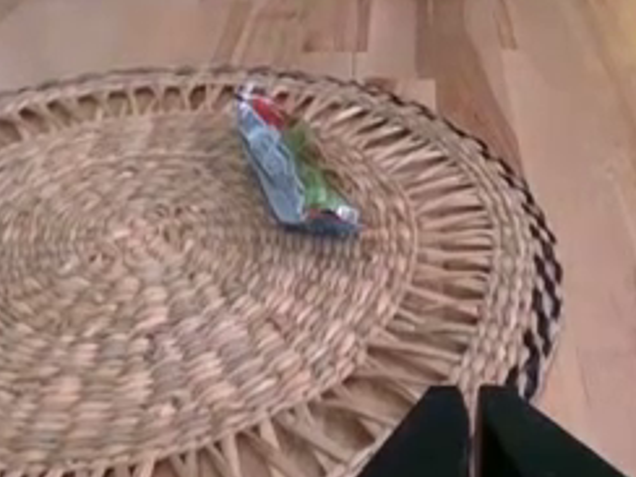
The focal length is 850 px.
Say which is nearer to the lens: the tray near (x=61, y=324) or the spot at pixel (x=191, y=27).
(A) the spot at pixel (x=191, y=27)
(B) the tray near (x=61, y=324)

B

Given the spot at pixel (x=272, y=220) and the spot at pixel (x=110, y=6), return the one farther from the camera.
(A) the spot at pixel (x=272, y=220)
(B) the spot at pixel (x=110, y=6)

B

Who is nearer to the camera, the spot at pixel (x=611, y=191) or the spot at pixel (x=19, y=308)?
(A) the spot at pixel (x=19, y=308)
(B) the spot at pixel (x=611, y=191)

A

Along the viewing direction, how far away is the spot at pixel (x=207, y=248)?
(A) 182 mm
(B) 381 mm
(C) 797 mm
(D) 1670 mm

B

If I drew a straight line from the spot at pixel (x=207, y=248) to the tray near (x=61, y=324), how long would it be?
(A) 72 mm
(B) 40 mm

A

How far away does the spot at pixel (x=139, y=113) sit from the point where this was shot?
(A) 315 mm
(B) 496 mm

B

